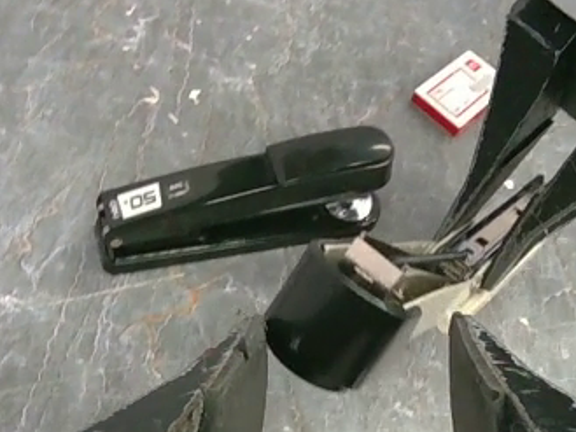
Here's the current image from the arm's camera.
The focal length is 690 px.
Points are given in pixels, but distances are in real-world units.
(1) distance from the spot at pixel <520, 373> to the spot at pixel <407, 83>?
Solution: 38 cm.
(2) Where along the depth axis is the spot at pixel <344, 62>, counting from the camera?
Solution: 46 cm.
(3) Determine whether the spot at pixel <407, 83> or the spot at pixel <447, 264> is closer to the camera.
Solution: The spot at pixel <447, 264>.
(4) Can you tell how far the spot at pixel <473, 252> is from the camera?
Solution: 28 cm.
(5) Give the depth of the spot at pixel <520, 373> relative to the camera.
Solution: 11 cm.
